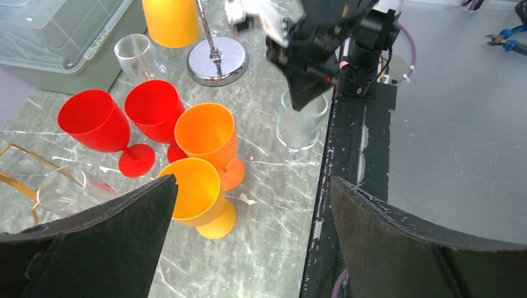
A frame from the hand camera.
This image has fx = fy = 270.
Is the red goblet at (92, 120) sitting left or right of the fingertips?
Left
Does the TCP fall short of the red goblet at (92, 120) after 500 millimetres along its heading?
Nope
